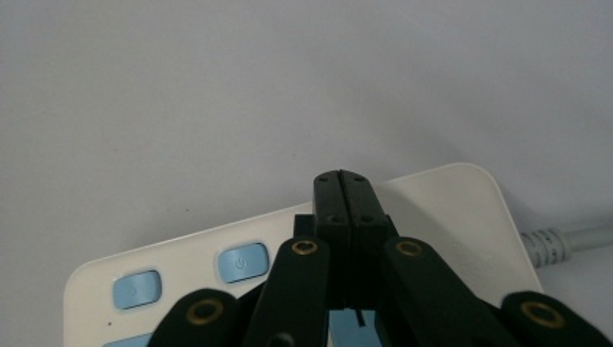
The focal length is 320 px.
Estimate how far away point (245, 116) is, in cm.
15.9
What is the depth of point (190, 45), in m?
0.18
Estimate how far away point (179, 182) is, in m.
0.16
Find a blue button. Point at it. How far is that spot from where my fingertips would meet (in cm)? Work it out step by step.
Where the fingertips would meet: pixel (330, 191), depth: about 11.2 cm
Blue button: pixel (243, 260), depth: about 11.1 cm
Forward = object depth - fingertip depth = 11.1 - 11.2 = -0.1 cm
Right of the fingertips: about -3.1 cm
Down from the fingertips: about 2.4 cm
Total distance = sqrt(forward^2 + right^2 + down^2) = sqrt((-0.1)^2 + (-3.1)^2 + 2.4^2) = 3.9 cm
